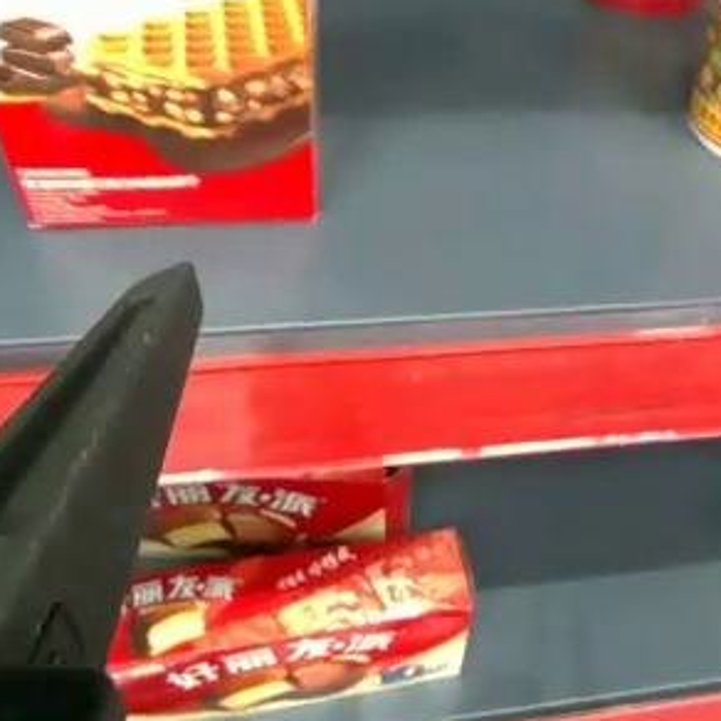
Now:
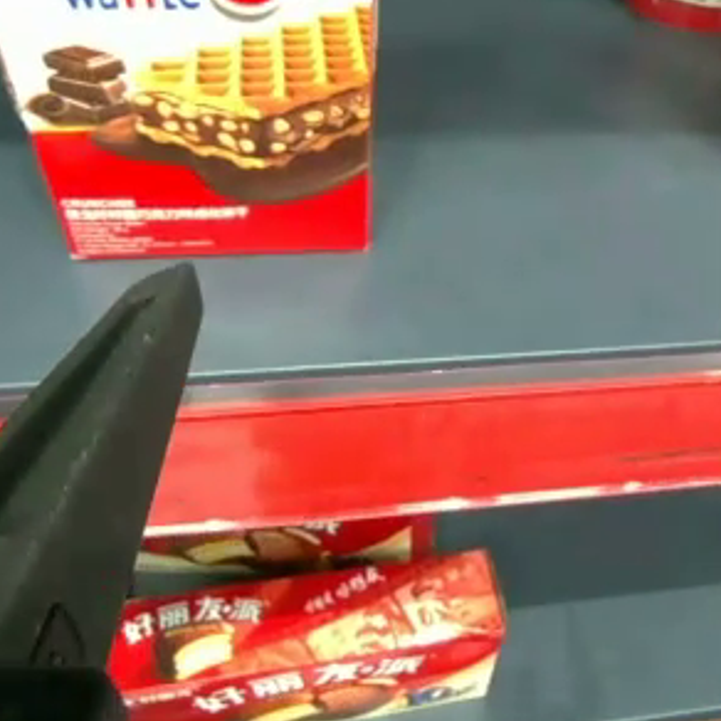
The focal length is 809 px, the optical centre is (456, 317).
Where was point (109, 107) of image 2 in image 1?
[59, 77]
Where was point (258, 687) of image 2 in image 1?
[231, 663]
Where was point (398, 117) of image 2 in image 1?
[350, 95]
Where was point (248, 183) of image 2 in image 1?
[197, 153]
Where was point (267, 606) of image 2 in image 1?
[240, 583]
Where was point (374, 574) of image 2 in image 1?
[345, 552]
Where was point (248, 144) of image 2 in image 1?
[194, 114]
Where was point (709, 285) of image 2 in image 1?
[646, 251]
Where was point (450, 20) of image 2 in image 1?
[409, 6]
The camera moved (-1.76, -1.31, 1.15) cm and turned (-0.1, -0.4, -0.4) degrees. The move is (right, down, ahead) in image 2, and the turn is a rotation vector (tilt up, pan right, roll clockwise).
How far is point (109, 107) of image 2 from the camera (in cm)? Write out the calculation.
In image 1: (59, 77)
Lens distortion: small
With the camera's turn undone = (59, 77) rotated by (0.1, 0.4, 0.4) degrees = (67, 74)
Shift in x = 67 - 109 = -42 px
Pixels from centre = 67 - 456 = -389 px
Depth = (focal length * move right - pixels from centre * move ahead) / shift = (809 * (-1.76) - (-389) * 1.15) / (-42) = (-1423.84 - (-447.35)) / (-42) = -976.49 / (-42) = 23.2 cm
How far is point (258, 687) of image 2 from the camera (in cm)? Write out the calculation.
In image 1: (231, 663)
Lens distortion: small
With the camera's turn undone = (231, 663) rotated by (0.1, 0.4, 0.4) degrees = (235, 659)
Shift in y = 659 - 687 = -28 px
Pixels from centre = 659 - 317 = 342 px
Depth = (focal length * move down - pixels from centre * move ahead) / shift = (809 * (-1.31) - 342 * 1.15) / (-28) = (-1059.79 - 393.3) / (-28) = -1453.09 / (-28) = 51.9 cm
